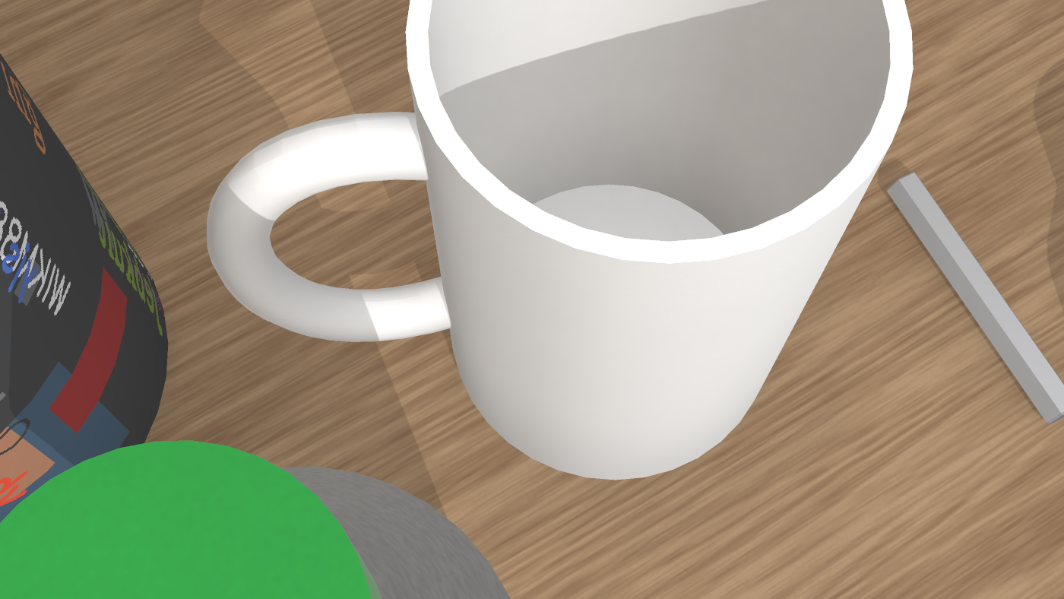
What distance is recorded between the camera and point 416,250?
279mm

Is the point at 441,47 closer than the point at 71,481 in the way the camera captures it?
No

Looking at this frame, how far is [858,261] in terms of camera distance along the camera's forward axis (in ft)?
0.91

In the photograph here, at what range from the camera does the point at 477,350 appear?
0.23 meters

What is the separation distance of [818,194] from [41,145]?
0.388 ft

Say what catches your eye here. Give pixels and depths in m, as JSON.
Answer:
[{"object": "mug", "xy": [609, 159], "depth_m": 0.270}]

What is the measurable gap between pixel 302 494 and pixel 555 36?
14.5 centimetres

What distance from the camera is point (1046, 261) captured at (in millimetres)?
278

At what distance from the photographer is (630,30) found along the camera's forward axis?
226mm

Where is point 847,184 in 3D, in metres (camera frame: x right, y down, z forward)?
(0.040, -0.015, 0.164)

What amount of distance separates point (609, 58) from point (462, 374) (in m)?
0.07

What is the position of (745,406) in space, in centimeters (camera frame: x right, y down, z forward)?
(4.1, 2.1, 25.0)

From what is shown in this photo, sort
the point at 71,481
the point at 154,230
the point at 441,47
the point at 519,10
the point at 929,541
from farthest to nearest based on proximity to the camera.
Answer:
the point at 154,230, the point at 929,541, the point at 519,10, the point at 441,47, the point at 71,481

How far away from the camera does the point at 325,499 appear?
12.5 centimetres

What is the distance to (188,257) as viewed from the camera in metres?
0.28

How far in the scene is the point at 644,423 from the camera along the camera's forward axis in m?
0.22

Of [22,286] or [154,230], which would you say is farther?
[154,230]

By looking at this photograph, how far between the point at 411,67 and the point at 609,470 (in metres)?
0.11
